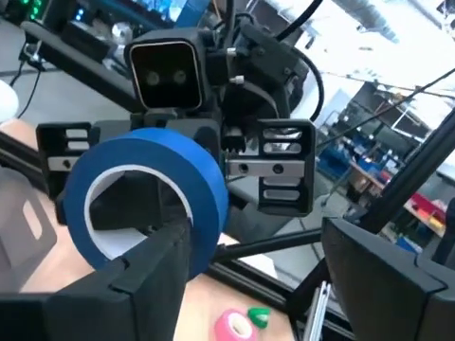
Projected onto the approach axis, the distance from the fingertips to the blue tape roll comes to 6 millimeters.
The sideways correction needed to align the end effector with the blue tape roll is 35 millimeters left.
